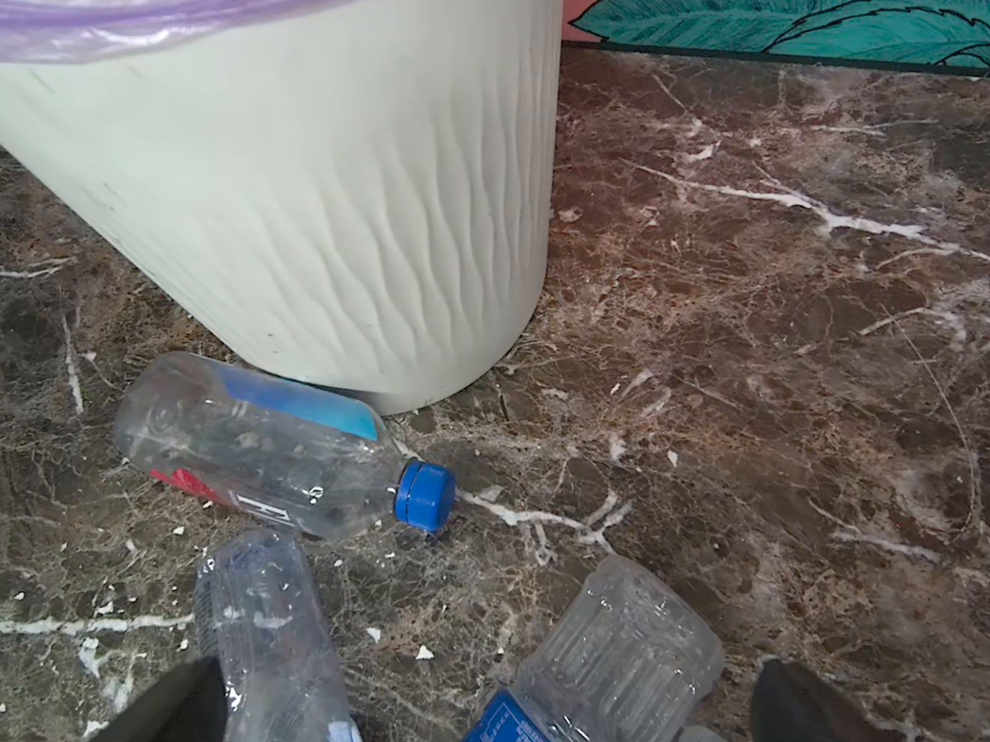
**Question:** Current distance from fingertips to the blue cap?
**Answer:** About 18.9 cm

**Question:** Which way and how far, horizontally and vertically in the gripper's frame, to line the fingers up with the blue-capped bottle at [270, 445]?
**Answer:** Left by 10.2 cm, down by 7.5 cm

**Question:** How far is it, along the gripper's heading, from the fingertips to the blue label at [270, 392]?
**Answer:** About 20.1 cm

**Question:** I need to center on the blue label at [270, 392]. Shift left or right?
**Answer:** Left

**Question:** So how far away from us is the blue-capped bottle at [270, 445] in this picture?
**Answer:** About 28.6 cm

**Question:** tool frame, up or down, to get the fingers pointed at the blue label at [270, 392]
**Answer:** Down

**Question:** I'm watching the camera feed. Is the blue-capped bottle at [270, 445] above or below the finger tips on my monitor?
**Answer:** Above

